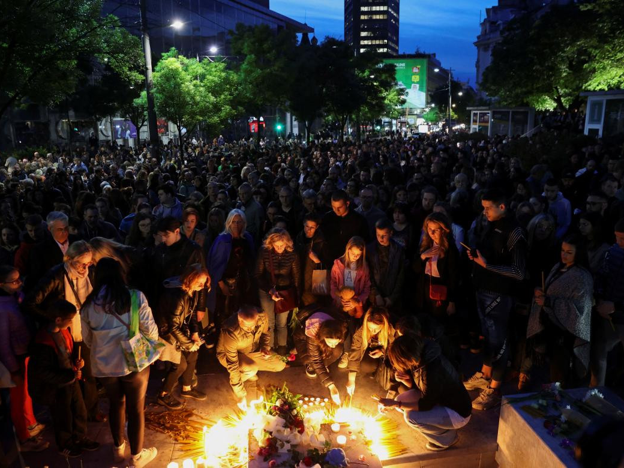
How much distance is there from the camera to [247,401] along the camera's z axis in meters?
5.11

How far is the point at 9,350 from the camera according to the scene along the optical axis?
13.2 feet

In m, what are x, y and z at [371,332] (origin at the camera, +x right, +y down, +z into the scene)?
(0.62, 1.02, 5.00)

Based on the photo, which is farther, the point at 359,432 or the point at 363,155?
the point at 363,155

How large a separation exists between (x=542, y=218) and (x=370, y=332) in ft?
8.45

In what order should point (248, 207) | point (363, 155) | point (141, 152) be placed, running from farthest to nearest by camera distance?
point (141, 152) > point (363, 155) > point (248, 207)

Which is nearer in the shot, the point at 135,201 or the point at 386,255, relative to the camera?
the point at 386,255

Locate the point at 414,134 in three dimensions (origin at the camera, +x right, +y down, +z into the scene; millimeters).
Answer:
(14183, -13771, 65988)

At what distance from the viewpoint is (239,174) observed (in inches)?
493

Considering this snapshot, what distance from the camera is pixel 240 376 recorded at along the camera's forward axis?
198 inches

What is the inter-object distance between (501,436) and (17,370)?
167 inches

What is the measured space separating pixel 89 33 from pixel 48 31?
1362 millimetres

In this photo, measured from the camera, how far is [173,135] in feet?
135

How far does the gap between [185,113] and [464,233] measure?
44.0ft

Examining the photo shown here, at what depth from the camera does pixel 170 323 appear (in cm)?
459

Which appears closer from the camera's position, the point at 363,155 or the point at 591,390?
the point at 591,390

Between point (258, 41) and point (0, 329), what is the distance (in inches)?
1080

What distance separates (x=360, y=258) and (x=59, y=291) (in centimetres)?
309

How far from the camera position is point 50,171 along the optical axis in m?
14.8

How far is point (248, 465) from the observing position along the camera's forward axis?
3.69m

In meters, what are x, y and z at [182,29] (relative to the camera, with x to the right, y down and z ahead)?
(-11.93, -18.87, 44.14)

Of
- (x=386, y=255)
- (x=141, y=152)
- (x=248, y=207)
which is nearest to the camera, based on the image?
(x=386, y=255)

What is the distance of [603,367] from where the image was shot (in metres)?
4.69
